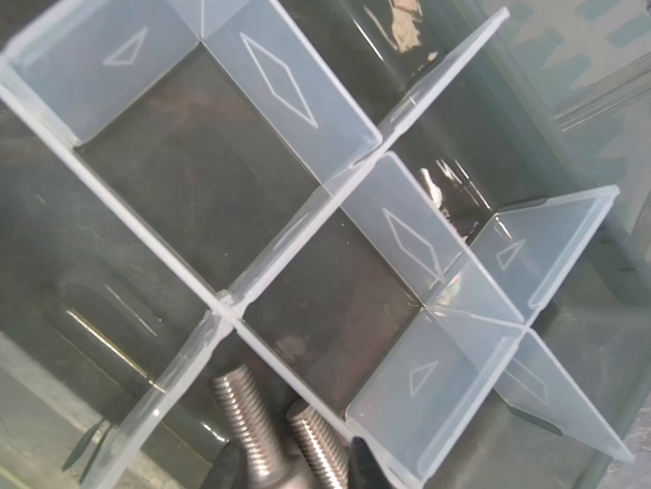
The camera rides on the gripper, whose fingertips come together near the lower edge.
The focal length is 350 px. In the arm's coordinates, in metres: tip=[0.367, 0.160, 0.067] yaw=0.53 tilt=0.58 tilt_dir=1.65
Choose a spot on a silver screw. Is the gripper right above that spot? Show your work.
Silver screw: pixel (277, 475)
Going straight down, the gripper lands at: (265, 412)
Offset right in the picture ≈ 0.004 m
Offset up in the picture ≈ -0.021 m
Picture right, in the arm's axes = (cos(yaw), sin(yaw)) = (cos(0.53), sin(0.53)) = (0.863, 0.506)
Picture up, in the arm's axes = (-sin(yaw), cos(yaw)) = (-0.506, 0.863)
Move = offset right × picture right + offset up × picture up = 0.004 × (0.863, 0.506) + (-0.021) × (-0.506, 0.863) = (0.014, -0.016) m
New position = tip + move = (0.367, 0.160) + (0.014, -0.016) = (0.381, 0.144) m
Length of the move = √(0.014² + (-0.016)²) = 0.021 m
Lined up (within 0.02 m)? 0.021 ≥ 0.02, so no
